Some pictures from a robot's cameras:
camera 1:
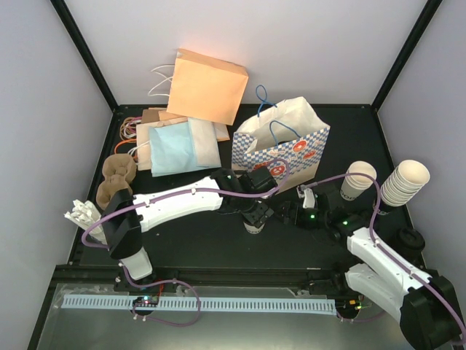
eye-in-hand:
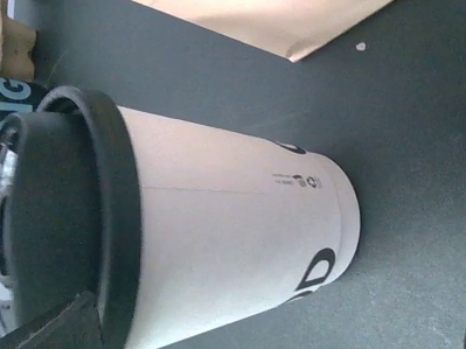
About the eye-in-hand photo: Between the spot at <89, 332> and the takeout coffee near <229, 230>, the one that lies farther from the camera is the takeout coffee near <229, 230>.
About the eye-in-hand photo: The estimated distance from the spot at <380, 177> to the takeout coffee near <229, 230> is 79 mm.
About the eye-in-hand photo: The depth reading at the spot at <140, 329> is 117 mm.
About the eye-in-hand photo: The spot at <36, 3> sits 558 mm from the camera.
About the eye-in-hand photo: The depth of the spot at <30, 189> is 110 mm.
